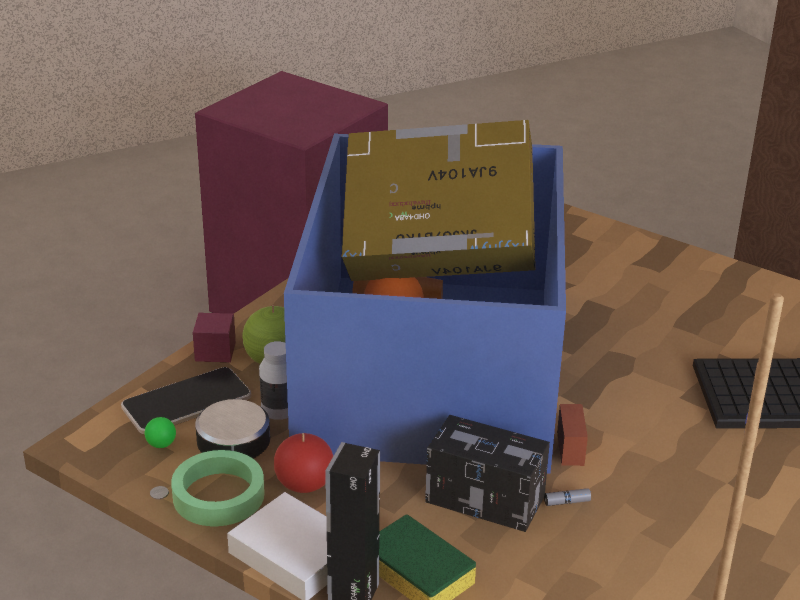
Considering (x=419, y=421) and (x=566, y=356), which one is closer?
(x=419, y=421)

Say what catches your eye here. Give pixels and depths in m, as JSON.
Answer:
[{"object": "box", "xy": [353, 522], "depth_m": 1.276}, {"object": "can", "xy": [233, 428], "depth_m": 1.532}]

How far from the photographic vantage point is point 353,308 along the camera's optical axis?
1433 mm

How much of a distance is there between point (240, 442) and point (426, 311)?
27.1cm

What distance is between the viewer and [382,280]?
159.3 centimetres

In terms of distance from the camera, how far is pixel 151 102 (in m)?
4.165

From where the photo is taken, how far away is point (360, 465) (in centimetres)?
125.8

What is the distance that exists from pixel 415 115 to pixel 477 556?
3153 mm

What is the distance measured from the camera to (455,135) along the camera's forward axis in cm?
161.2

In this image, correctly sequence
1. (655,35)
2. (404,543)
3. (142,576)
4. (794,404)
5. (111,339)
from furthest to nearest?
(655,35)
(111,339)
(142,576)
(794,404)
(404,543)

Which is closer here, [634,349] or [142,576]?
[634,349]

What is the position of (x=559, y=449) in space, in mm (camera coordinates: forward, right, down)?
(1564, 186, 174)

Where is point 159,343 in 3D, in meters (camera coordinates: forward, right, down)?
(3.286, -0.589, 0.107)

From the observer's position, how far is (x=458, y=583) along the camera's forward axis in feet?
4.429

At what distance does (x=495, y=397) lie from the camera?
1478 millimetres

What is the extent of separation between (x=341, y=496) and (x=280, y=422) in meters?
0.349

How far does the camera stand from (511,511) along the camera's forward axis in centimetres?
143.6

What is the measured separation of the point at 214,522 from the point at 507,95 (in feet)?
10.934
